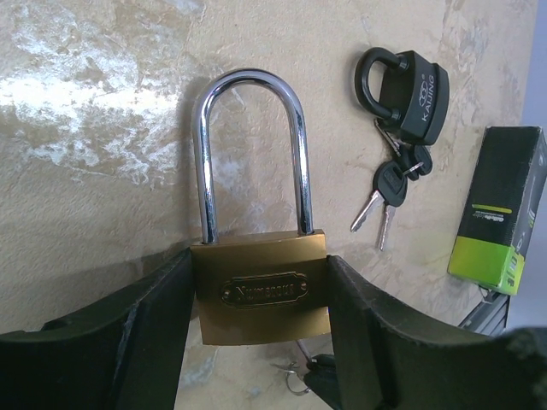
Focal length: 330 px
If the brass padlock seen at (261, 282) is dragged toward the key blade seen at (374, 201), which side of the brass padlock seen at (261, 282) leads, left or right?
Answer:
right
Suppose the black padlock seen at (411, 108) gets packed so it sits right over the brass padlock seen at (261, 282). In the photo, does the black padlock seen at (411, 108) move left or right?
Answer:
left
If this image were split down the middle into two tiles, which tile would hold the key blade, left or right?
Answer:
right
If both were the same real size, which would look smaller in the photo: the key blade or the brass padlock seen at (261, 282)?
Answer:
the key blade
Within the frame, could more equal-width items be lined up side by side to the left of the black padlock seen at (411, 108) than to its right?
Answer:
yes
